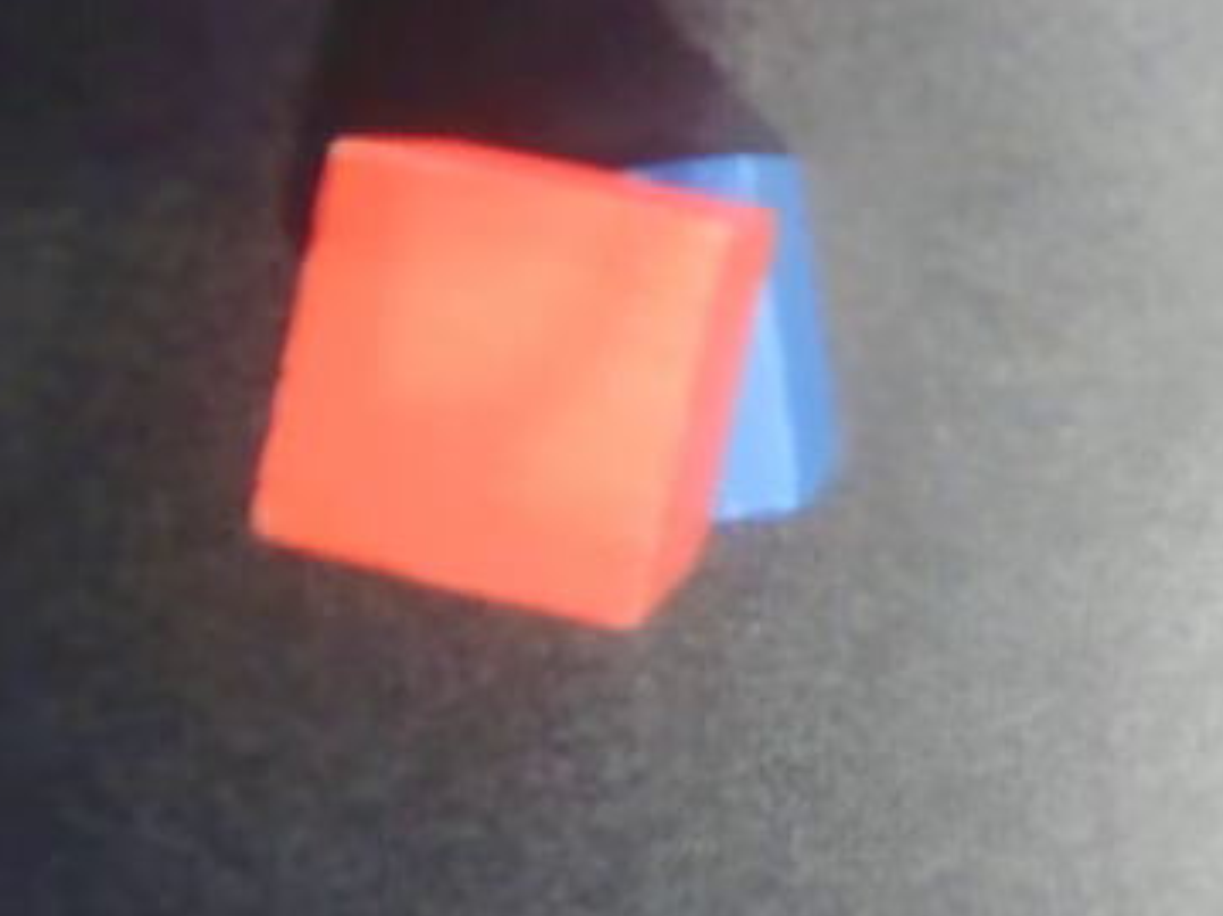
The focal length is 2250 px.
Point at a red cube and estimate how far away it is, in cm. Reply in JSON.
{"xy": [499, 372], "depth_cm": 16.8}
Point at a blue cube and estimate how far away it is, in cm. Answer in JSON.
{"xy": [775, 345], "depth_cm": 20.0}
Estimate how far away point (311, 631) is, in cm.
22.8
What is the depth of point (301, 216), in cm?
23.3
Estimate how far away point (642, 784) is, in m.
0.222
